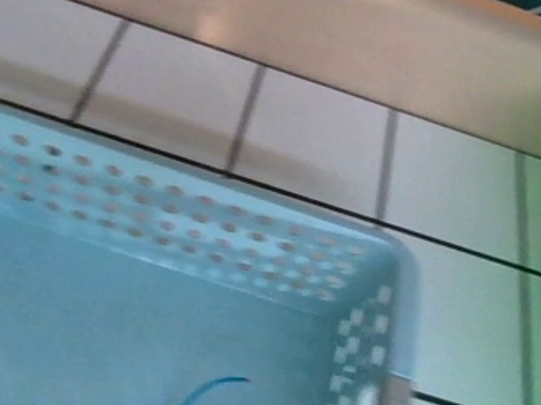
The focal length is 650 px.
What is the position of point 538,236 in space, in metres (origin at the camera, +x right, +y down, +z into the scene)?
(0.180, 0.023, 0.430)

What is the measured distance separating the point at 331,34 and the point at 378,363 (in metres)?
0.227

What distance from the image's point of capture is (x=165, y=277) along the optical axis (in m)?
0.345

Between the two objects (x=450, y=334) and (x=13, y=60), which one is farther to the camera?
(x=13, y=60)

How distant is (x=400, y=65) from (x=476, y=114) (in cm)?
6.9

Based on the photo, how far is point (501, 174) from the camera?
1.479 feet

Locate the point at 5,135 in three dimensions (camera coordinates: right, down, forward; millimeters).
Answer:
(-120, -31, 294)

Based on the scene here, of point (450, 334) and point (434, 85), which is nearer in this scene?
point (450, 334)

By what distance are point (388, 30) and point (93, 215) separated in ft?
0.711

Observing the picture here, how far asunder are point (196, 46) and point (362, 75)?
118mm

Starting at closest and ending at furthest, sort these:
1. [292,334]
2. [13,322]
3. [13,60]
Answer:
[13,322] → [292,334] → [13,60]

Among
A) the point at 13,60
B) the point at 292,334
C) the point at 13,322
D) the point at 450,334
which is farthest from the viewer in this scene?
the point at 13,60

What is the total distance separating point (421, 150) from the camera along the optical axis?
44.5 centimetres

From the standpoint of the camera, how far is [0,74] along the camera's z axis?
0.395 m

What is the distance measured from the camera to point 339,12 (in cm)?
40.3

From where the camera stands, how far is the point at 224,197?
0.976 feet

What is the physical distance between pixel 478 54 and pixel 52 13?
0.284 m

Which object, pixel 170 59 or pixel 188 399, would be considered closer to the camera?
pixel 188 399

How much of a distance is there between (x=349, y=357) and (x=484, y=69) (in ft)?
0.708

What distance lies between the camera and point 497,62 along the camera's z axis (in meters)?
0.408

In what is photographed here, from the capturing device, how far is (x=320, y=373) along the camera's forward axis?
1.120 feet

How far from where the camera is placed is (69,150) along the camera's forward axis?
0.293m

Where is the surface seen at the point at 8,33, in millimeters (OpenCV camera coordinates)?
(-170, -110, 413)
